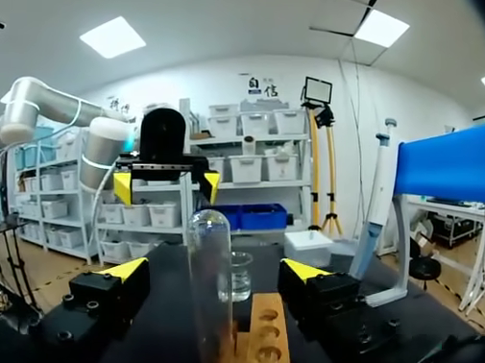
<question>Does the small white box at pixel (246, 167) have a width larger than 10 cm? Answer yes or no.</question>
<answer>yes</answer>
